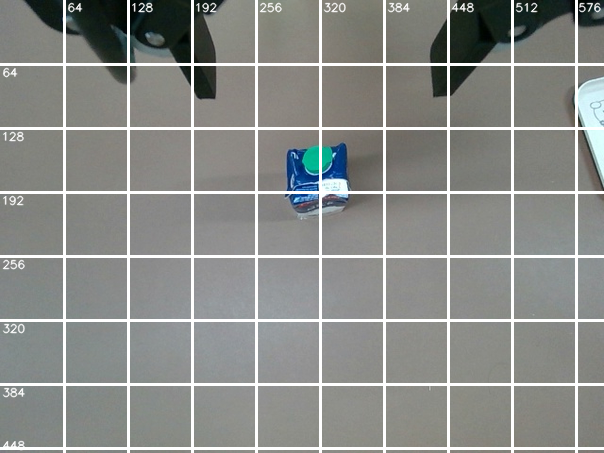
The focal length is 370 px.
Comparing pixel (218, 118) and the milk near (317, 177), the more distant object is pixel (218, 118).
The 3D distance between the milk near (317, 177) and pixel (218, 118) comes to 30.6 cm.
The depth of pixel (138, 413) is 57.3 cm.
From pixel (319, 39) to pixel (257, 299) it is 47.1 cm.
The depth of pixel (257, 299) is 59.3 cm.
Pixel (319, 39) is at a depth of 65.3 cm.
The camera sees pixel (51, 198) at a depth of 62.3 cm.
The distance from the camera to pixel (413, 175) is 61.6 cm.
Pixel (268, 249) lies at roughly 60.4 cm from the camera.
